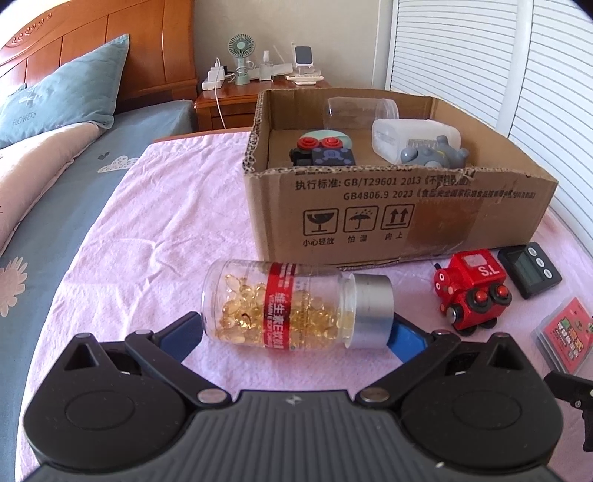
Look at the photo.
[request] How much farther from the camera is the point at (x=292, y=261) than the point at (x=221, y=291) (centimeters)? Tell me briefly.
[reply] 5.2 centimeters behind.
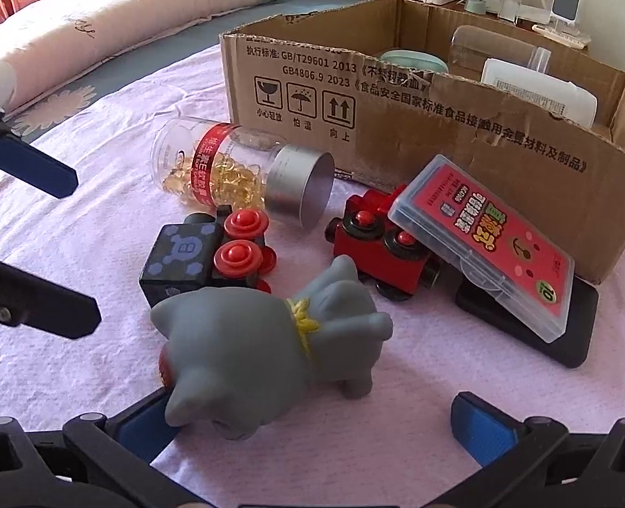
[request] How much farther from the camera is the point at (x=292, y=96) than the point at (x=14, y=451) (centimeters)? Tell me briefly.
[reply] 16.8 centimeters behind.
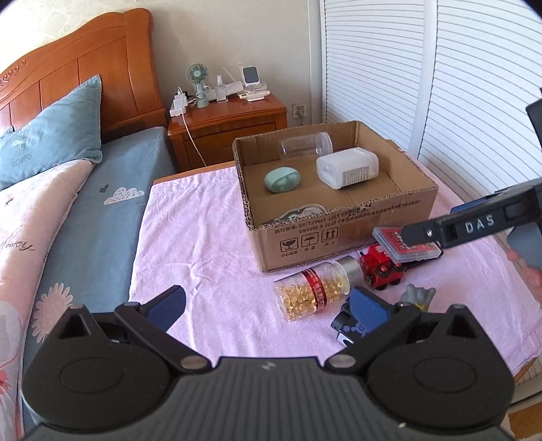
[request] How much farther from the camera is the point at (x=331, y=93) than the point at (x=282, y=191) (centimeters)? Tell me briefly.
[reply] 78.9 centimeters behind.
